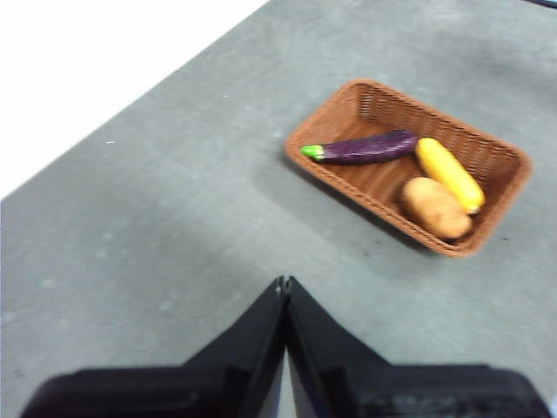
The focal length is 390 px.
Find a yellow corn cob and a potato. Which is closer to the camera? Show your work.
Yellow corn cob: at (439, 165), depth ≈ 55.4 cm
Potato: at (430, 204), depth ≈ 50.3 cm
Compare the depths: 50.3 < 55.4
Closer: potato
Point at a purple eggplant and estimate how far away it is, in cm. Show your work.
Location: (395, 144)
Edges: (312, 159), (416, 141)
Apparent size = √((416 − 312)² + (159 − 141)²) = 106 px
Actual size ≈ 15.7 cm
Distance = focal length × actual size ÷ apparent size = 390 × 15.7 ÷ 106 = 57.8 cm
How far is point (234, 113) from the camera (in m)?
0.722
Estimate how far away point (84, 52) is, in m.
0.652
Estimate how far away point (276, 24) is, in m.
0.856
